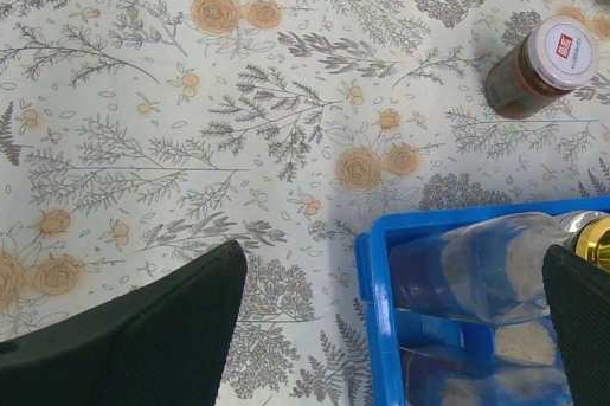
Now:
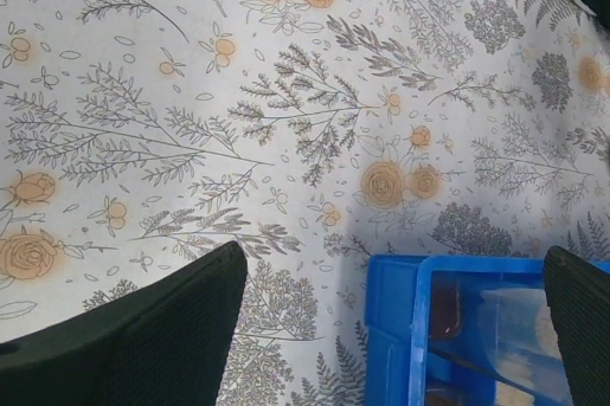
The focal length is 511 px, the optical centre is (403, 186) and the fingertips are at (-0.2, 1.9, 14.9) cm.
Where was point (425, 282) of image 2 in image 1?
[380, 241]
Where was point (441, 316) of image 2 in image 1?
[409, 274]
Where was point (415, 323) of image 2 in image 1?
[375, 284]
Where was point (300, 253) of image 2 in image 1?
[287, 243]
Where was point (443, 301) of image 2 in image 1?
[406, 259]
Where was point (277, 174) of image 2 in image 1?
[254, 177]
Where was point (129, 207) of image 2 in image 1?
[130, 226]
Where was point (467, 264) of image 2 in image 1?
[424, 219]
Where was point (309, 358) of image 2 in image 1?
[312, 336]
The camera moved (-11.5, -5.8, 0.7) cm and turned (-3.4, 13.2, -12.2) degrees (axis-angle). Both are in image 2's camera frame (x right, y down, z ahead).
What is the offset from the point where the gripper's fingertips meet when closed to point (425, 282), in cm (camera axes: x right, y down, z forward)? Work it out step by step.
In image 1: (380, 241)
Lens distortion: small
With the camera's turn undone = (380, 241) rotated by (3.4, -13.2, 12.2) degrees = (251, 193)
Shift in x = 251 - 425 = -174 px
Pixels from centre = 251 - 403 = -152 px
Depth = (focal length * move right - pixels from centre * move ahead) / shift = (511 * (-11.5) - (-152) * 0.7) / (-174) = (-5876.5 - (-106.4)) / (-174) = -5770.1 / (-174) = 33.2 cm
Right of the camera = (x - centre x) * depth / focal length = (425 - 403) * 33.2 / 511 = 1.4 cm
Down from the camera = (y - centre y) * depth / focal length = (282 - 186) * 33.2 / 511 = 6.2 cm
Offset = (right, down, depth) - fingertips = (1.4, 6.2, 33.2) - (-0.2, 1.9, 14.9) = (1.6, 4.3, 18.3) cm
Between the fingers? no
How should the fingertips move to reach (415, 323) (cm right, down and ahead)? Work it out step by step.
In image 1: (375, 284)
Lens distortion: small
With the camera's turn undone = (375, 284) rotated by (3.4, -13.2, 12.2) degrees = (237, 235)
Shift in x = 237 - 415 = -178 px
Pixels from centre = 237 - 403 = -166 px
Depth = (focal length * move right - pixels from centre * move ahead) / shift = (511 * (-11.5) - (-166) * 0.7) / (-178) = (-5876.5 - (-116.2)) / (-178) = -5760.3 / (-178) = 32.4 cm
Right of the camera = (x - centre x) * depth / focal length = (415 - 403) * 32.4 / 511 = 0.8 cm
Down from the camera = (y - centre y) * depth / focal length = (323 - 186) * 32.4 / 511 = 8.7 cm
Offset = (right, down, depth) - fingertips = (0.8, 8.7, 32.4) - (-0.2, 1.9, 14.9) = (1.0, 6.8, 17.5) cm
Between the fingers? no
